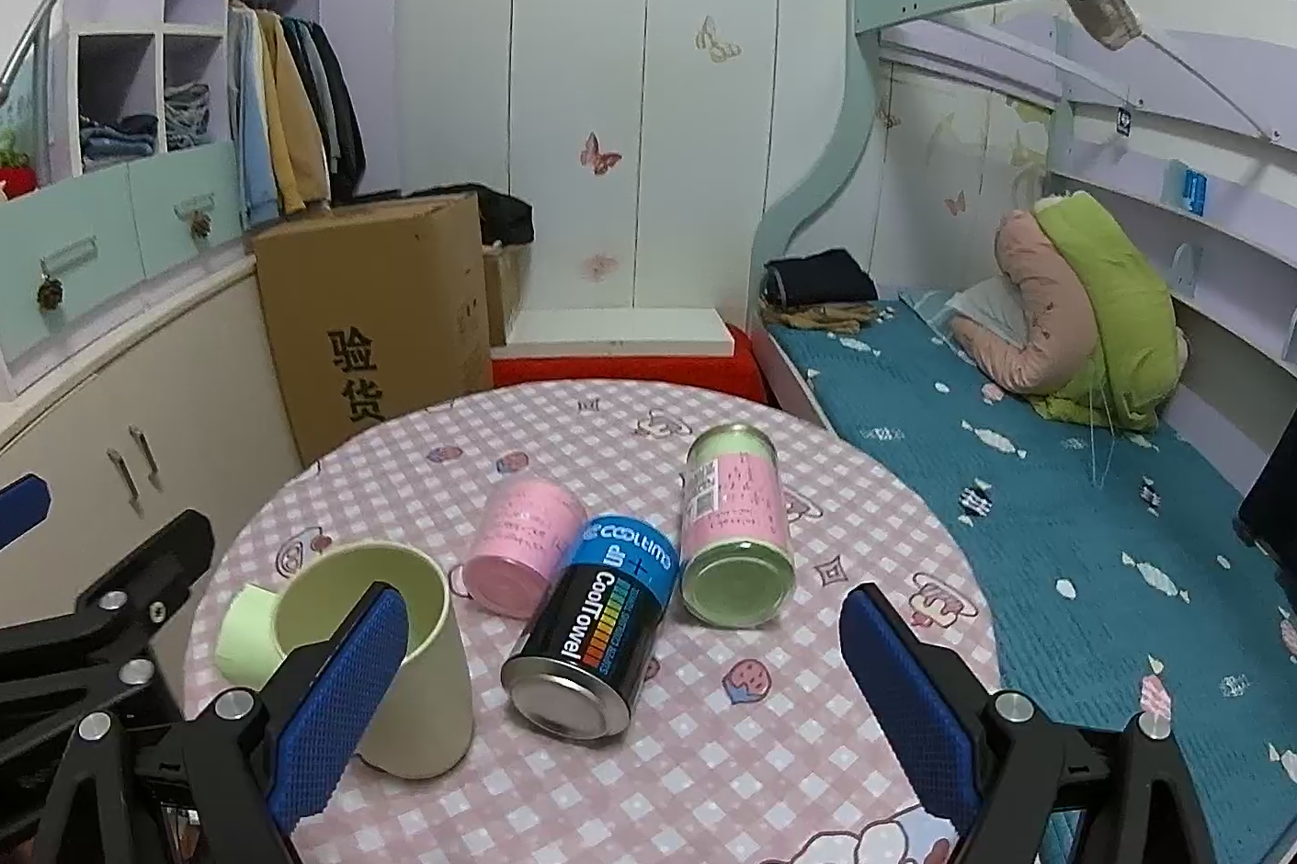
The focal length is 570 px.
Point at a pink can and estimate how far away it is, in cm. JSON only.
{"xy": [524, 535], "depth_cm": 32.3}
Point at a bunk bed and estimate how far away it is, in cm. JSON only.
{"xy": [1034, 434], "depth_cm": 107.5}
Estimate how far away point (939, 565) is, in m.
0.362
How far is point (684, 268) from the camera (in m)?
1.778
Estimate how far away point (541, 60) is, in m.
1.416
